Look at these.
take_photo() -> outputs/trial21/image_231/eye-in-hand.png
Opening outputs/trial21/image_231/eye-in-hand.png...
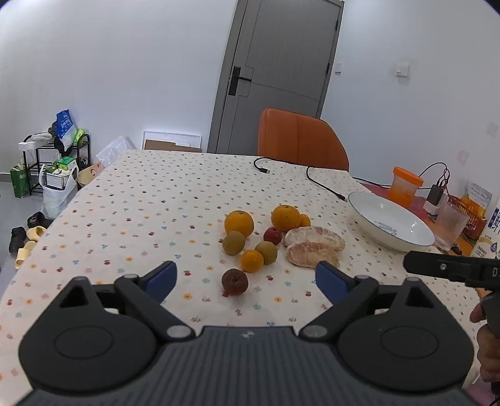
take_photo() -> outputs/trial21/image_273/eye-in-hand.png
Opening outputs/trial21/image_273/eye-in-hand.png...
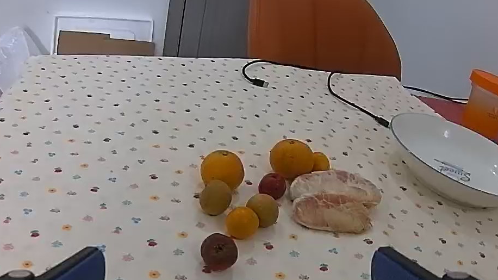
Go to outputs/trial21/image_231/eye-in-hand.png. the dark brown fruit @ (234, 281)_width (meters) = 0.026
